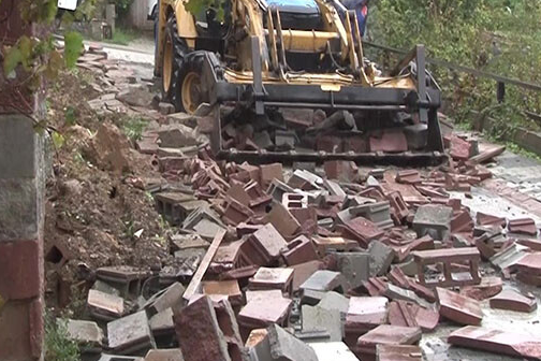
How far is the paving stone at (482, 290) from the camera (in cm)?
786.7
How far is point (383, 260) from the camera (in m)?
7.934
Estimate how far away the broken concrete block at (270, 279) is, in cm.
722.7
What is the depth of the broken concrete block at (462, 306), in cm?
725.4
